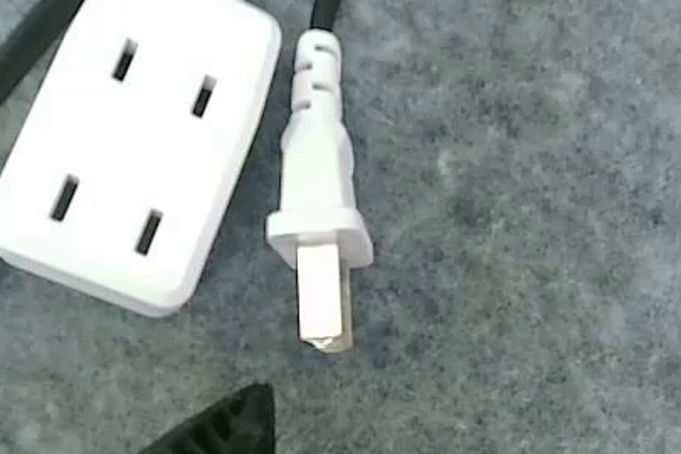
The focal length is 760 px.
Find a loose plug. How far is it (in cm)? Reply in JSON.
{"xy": [325, 205], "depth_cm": 11.4}
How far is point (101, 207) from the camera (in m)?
0.105
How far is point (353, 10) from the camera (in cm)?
13.6
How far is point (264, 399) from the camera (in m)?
0.122
